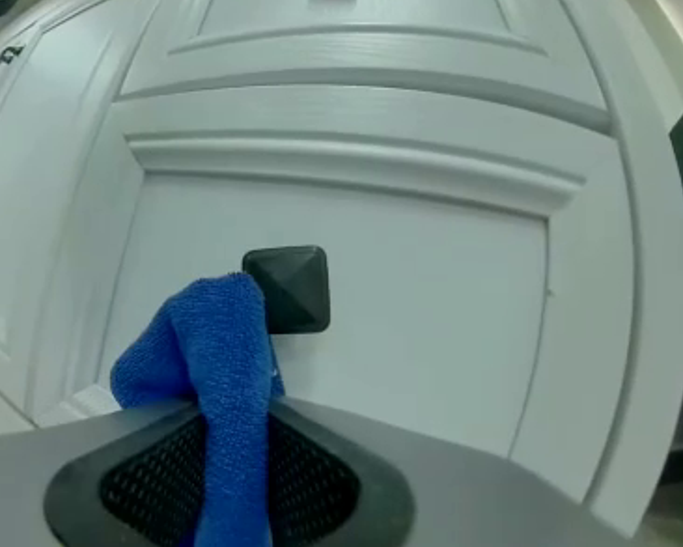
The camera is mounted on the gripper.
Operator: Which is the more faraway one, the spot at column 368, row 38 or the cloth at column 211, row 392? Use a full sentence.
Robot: Seen from the camera, of the spot at column 368, row 38 and the cloth at column 211, row 392 the further one is the spot at column 368, row 38.
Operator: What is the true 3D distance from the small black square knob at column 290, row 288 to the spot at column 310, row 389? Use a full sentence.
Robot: The small black square knob at column 290, row 288 and the spot at column 310, row 389 are 4.4 centimetres apart.
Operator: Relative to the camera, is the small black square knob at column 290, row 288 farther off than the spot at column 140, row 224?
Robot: No.
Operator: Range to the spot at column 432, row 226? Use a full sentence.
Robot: The range from the camera to the spot at column 432, row 226 is 11.7 centimetres.
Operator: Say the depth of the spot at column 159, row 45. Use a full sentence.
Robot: The spot at column 159, row 45 sits 12.8 centimetres from the camera.
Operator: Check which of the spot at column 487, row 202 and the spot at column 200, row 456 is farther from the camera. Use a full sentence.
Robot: Between the spot at column 200, row 456 and the spot at column 487, row 202, the one that lies farther from the camera is the spot at column 487, row 202.
